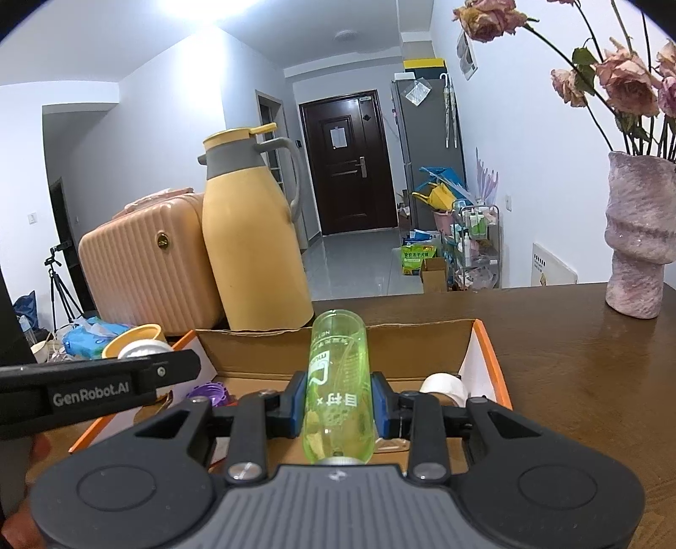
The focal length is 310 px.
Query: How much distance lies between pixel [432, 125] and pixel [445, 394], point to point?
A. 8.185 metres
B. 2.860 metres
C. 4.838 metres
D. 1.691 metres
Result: B.
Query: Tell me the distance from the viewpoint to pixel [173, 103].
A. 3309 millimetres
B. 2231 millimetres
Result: B.
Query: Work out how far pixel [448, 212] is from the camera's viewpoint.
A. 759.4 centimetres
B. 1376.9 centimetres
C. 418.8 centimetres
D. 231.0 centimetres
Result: D.
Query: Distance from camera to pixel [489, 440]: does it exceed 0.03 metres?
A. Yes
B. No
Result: A.
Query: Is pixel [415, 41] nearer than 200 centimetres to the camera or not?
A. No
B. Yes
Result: A.
